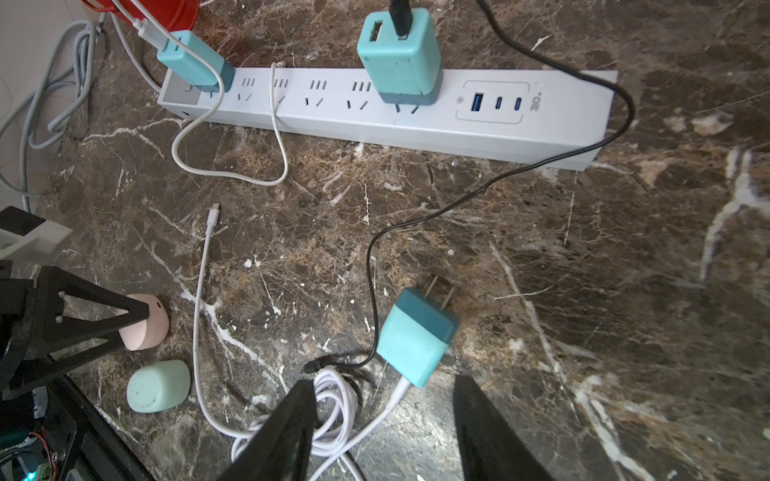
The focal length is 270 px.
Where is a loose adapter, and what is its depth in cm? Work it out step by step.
Pixel: (421, 334)
Endpoints: (390, 310), (449, 344)
Span in pixels = √((449 - 390)² + (344 - 310)²) = 68 px
Actual span ≈ 4.0 cm
Depth = focal length × actual span / span in pixels = 270 × 4.0 / 68 = 15.9 cm
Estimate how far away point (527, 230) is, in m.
0.178
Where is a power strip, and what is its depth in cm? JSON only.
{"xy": [417, 124], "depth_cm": 18.4}
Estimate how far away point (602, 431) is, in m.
0.149
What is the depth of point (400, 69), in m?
0.155
